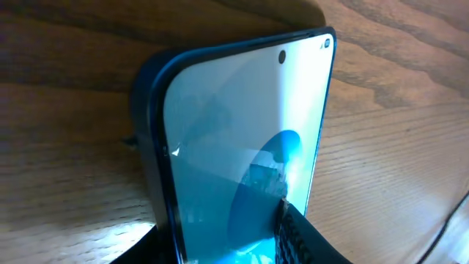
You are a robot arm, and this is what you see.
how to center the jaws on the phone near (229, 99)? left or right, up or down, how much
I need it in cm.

left 0.1 cm, up 5.1 cm

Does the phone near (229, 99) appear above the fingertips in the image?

yes

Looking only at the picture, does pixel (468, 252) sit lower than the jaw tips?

yes

